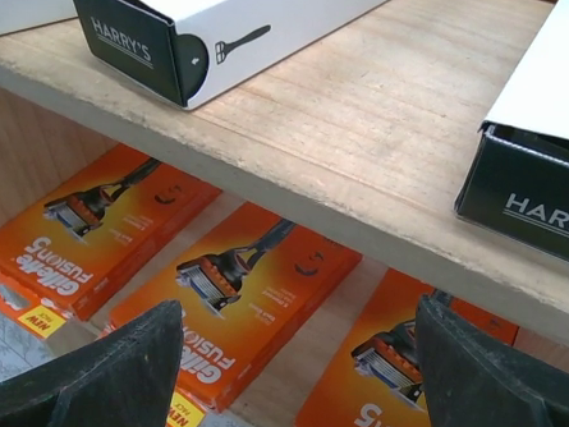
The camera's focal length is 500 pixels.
Q1. If a person looks straight into the lens, is the top tier on their left side relative to the orange pack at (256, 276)?
A1. yes

Q2. A speaker who always confuses left and right asks for 'the left one' of the orange pack and the top tier in this picture. Which do they actually want, the top tier or the orange pack?
A2. the top tier

Q3. If the gripper traveled in a straight line from the camera to each object, which trip would be shorter, the orange pack or the top tier?
A3. the top tier

